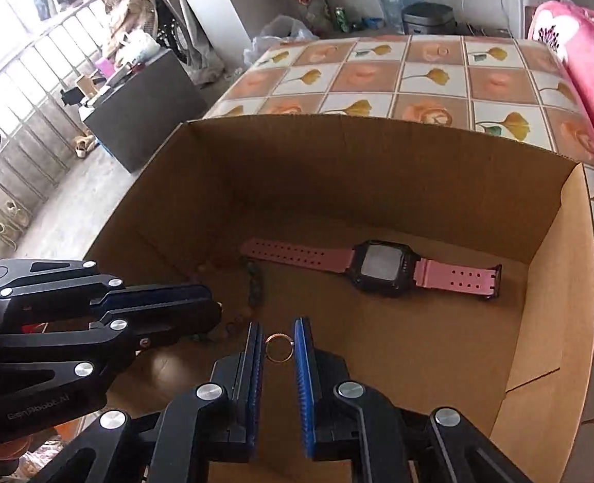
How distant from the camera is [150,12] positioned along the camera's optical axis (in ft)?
4.66

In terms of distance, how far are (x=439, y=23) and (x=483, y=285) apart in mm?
1621

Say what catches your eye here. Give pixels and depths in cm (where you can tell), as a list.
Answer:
- bracelet [255,285]
- watch [375,264]: 23.7 cm
- box [548,304]

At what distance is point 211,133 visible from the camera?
0.26 m

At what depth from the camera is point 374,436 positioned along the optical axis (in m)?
0.06

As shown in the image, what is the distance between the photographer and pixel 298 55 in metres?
0.54

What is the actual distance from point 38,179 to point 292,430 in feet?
8.76

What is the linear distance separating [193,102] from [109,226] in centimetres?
156.4

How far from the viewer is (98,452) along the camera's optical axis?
4.8 centimetres

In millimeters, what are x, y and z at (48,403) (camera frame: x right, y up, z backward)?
(-79, -51, -68)

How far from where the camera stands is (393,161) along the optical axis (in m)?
0.20

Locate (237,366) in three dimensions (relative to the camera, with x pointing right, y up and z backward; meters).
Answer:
(-0.018, -0.038, -0.091)

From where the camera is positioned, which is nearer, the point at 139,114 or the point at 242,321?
the point at 242,321

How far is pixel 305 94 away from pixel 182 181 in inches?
10.41

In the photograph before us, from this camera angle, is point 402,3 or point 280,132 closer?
point 280,132

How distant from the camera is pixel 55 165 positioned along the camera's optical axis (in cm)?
195.0

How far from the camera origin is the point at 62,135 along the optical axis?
193.8cm

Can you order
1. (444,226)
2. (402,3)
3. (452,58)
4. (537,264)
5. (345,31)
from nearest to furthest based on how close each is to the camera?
(537,264), (444,226), (452,58), (402,3), (345,31)
